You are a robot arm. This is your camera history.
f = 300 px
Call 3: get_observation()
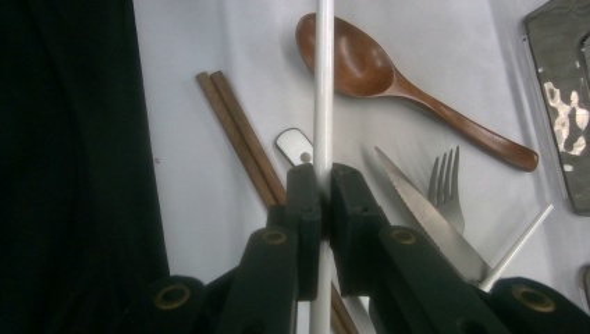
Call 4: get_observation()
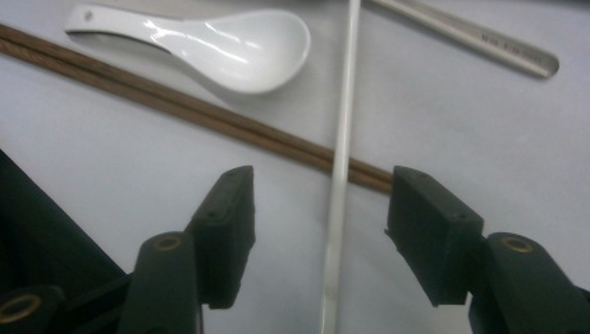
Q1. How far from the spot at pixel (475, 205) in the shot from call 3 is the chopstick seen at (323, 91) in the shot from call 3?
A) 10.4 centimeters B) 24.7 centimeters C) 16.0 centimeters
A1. C

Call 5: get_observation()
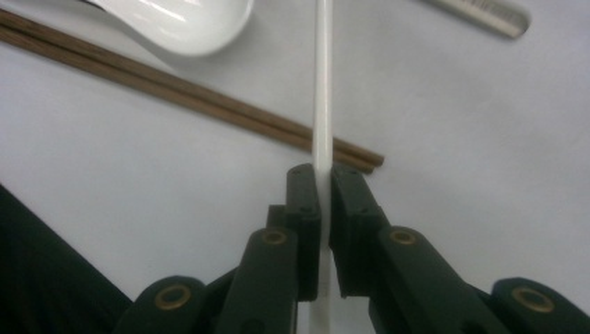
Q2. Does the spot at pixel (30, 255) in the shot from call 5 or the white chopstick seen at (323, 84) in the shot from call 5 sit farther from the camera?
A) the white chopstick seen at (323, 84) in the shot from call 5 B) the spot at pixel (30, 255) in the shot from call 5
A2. B

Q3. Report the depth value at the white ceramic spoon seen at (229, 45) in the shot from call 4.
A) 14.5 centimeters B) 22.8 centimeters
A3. A

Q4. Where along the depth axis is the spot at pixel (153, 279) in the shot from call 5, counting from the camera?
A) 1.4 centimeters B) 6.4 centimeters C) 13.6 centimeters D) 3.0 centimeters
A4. C

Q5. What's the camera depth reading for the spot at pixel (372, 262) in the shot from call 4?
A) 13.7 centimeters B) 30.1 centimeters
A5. A

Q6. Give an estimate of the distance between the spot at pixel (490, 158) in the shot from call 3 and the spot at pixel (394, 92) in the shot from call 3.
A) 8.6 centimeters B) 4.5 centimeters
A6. A

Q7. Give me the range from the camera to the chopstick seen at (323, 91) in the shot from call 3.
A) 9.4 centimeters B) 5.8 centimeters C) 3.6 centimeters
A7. A

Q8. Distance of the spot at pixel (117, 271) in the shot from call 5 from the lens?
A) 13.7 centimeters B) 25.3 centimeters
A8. A

